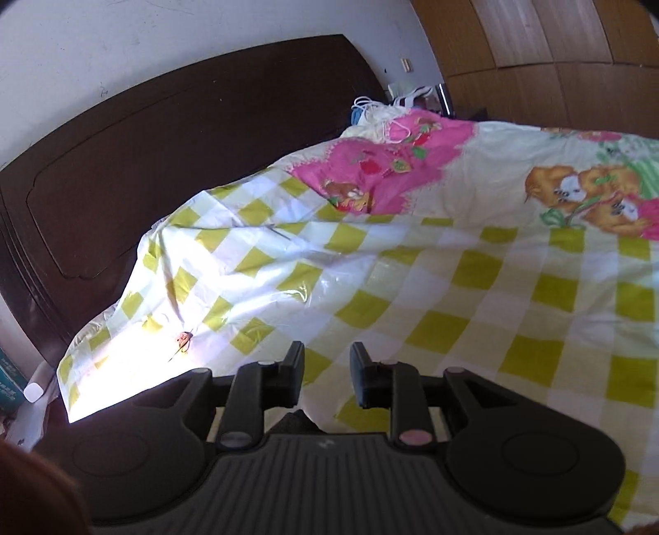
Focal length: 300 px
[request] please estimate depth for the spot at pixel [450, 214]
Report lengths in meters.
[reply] 0.499 m
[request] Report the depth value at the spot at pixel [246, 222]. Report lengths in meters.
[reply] 0.578 m
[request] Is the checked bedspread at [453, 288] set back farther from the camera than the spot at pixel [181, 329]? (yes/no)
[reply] No
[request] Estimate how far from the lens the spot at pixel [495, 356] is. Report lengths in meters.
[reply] 0.259 m
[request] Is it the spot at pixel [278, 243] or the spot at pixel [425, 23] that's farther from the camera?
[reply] The spot at pixel [425, 23]
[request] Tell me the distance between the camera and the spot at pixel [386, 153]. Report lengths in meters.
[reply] 0.790 m
